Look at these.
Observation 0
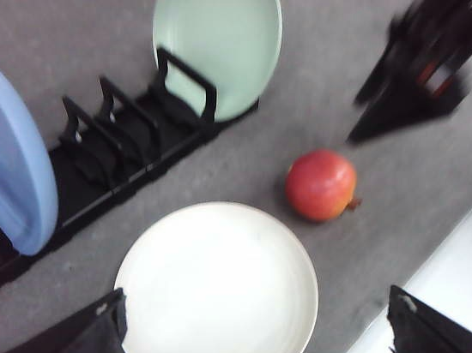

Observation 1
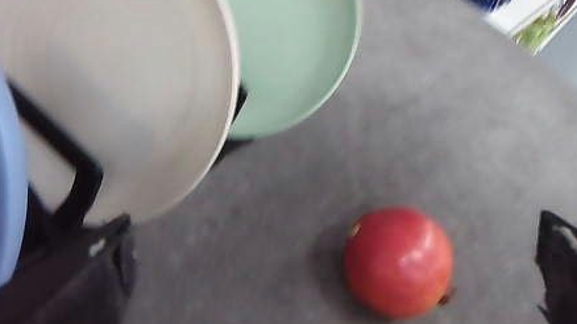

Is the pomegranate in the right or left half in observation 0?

right

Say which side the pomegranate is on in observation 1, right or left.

right

